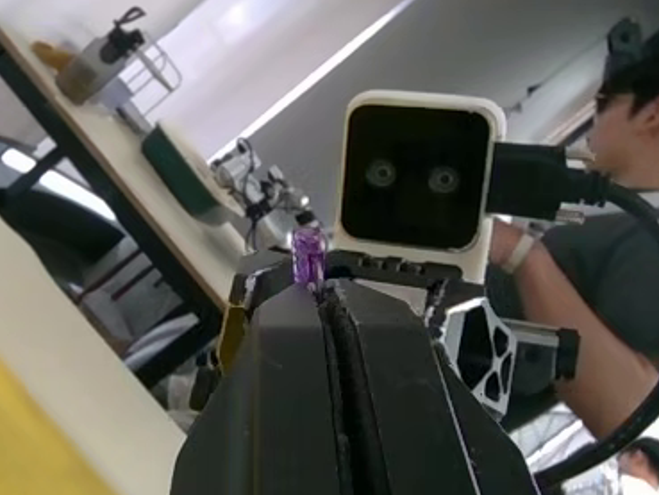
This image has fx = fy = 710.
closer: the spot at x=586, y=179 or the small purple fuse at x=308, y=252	the small purple fuse at x=308, y=252
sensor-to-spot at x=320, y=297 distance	3.7 in
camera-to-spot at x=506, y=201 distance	8.2 in
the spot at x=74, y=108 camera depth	52.1 in
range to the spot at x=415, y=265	8.3 in
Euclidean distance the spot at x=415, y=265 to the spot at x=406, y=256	0.2 in
